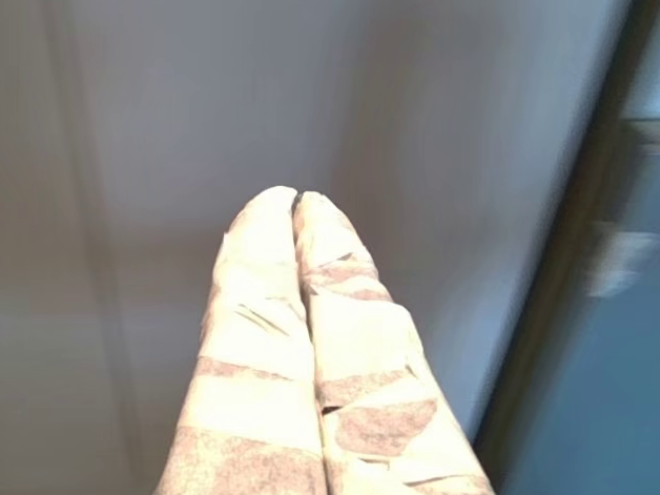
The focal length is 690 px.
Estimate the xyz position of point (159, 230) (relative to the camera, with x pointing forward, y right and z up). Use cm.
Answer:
(78.0, -19.8, 2.1)

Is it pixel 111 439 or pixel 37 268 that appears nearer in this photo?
pixel 37 268

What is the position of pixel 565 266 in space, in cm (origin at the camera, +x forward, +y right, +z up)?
(88.9, 28.1, -2.2)

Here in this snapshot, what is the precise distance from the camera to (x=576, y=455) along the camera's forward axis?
1065 mm

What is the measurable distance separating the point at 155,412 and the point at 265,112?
0.512 meters

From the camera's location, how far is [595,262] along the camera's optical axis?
0.828 m

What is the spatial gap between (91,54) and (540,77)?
449 millimetres

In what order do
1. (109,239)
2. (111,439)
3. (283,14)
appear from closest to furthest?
1. (283,14)
2. (109,239)
3. (111,439)

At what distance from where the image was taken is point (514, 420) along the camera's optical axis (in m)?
1.052

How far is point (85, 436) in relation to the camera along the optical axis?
1009 millimetres

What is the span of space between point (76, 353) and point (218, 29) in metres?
0.485

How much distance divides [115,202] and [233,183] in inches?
5.27

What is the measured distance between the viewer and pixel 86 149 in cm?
69.5

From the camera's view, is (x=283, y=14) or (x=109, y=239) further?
(x=109, y=239)

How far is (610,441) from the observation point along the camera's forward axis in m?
1.049

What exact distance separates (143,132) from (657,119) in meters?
0.533

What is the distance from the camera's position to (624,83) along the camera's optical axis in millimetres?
762

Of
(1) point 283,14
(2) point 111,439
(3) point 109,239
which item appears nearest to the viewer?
(1) point 283,14

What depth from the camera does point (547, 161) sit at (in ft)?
2.665

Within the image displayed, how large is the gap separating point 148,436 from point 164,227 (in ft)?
1.344

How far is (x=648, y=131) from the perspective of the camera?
0.752 meters

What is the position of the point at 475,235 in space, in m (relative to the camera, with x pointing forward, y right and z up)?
(0.866, 0.170, 0.015)
